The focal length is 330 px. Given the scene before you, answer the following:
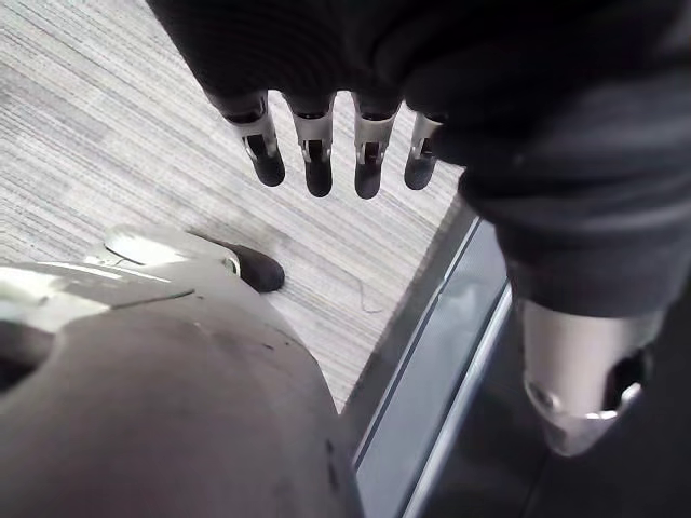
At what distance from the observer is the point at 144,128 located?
1.762 feet

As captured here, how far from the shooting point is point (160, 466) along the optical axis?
2.58 inches

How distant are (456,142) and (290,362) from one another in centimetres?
11.4

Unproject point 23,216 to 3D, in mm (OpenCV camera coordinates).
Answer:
(-500, -78, 488)

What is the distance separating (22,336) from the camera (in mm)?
85

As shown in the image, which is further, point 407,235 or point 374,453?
point 407,235

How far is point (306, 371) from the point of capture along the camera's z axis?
0.151 metres

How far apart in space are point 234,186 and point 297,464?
554mm

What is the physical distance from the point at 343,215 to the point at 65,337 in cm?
55.1

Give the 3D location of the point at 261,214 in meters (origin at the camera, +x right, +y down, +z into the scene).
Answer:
(-0.167, -0.096, 0.582)

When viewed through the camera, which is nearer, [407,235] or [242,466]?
[242,466]

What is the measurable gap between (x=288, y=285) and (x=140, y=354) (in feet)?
1.651

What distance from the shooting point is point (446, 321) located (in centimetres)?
54.3

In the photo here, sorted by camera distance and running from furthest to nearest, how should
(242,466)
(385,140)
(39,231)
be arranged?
(39,231)
(385,140)
(242,466)

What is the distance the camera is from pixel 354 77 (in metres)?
0.086

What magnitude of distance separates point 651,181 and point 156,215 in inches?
24.29

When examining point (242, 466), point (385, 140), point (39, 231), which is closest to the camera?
point (242, 466)

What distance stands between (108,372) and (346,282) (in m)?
0.541

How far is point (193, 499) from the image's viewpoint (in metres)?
0.064

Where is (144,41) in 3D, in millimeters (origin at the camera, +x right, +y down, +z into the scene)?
(-351, -376, 542)

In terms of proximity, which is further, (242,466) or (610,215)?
(242,466)

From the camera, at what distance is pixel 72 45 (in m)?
0.513

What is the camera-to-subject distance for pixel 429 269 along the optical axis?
2.116 ft
